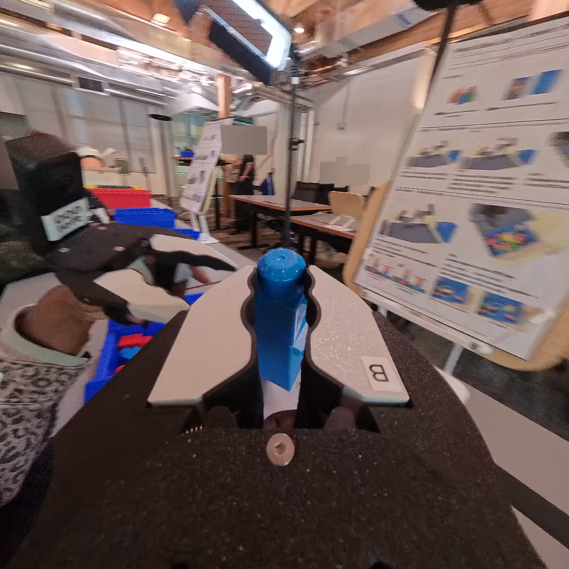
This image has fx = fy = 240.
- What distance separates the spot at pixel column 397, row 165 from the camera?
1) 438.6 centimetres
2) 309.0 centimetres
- 1) 438.6 centimetres
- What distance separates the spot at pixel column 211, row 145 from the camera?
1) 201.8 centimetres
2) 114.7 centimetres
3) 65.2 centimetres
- 2) 114.7 centimetres
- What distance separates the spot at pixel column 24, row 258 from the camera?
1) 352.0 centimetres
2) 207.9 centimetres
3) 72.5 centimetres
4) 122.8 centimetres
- 3) 72.5 centimetres
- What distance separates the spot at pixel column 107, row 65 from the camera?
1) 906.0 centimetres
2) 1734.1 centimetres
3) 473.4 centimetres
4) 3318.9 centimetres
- 3) 473.4 centimetres
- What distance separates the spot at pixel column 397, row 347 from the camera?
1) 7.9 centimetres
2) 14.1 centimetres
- 1) 7.9 centimetres
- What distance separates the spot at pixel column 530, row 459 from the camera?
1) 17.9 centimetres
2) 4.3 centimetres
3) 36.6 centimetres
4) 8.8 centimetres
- 3) 36.6 centimetres
